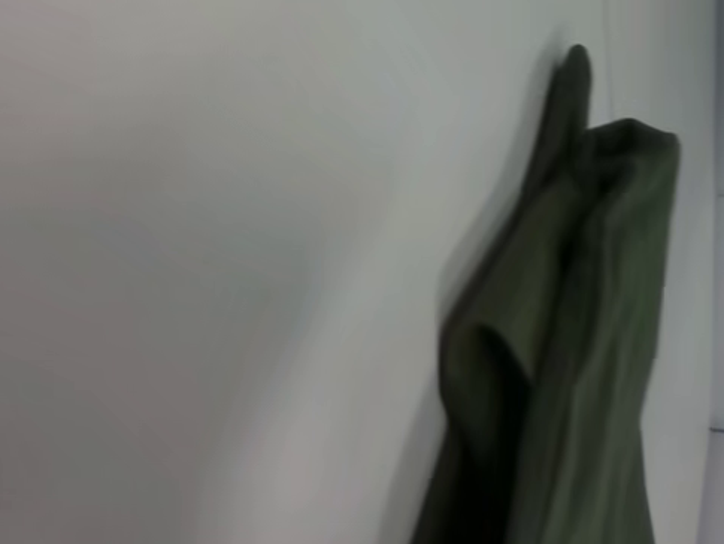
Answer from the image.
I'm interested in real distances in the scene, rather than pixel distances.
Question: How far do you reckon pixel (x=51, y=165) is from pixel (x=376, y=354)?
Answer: 0.100m

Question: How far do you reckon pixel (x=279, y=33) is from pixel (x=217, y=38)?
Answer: 0.018m

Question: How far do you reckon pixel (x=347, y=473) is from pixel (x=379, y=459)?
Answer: 0.017m

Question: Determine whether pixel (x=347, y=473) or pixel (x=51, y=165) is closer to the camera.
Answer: Pixel (x=51, y=165)

